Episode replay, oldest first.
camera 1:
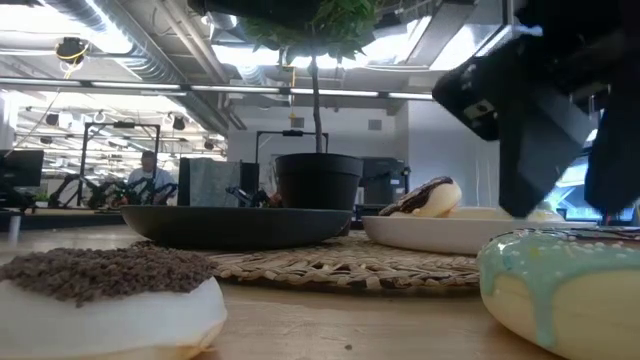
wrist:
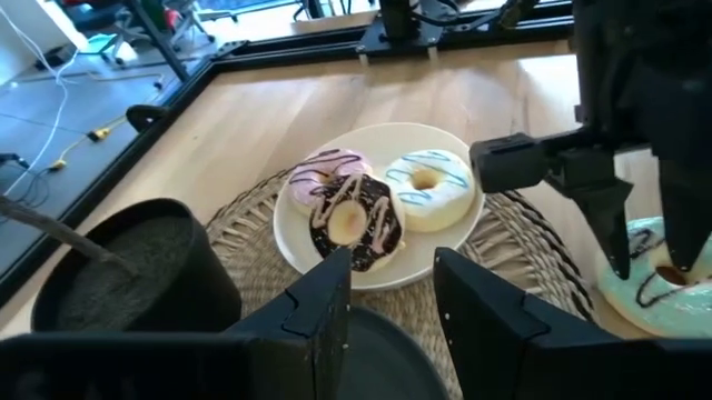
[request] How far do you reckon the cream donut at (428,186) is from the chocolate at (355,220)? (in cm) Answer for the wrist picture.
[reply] about 7.6 cm
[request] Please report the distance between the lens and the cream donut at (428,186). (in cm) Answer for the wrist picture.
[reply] about 31.3 cm
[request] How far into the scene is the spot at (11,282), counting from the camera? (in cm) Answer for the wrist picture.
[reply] about 41.9 cm
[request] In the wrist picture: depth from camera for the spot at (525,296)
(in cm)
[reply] about 7.3 cm
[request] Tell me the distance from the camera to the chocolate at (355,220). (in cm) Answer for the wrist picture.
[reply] about 28.3 cm
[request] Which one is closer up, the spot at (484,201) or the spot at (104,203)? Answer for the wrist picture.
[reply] the spot at (484,201)
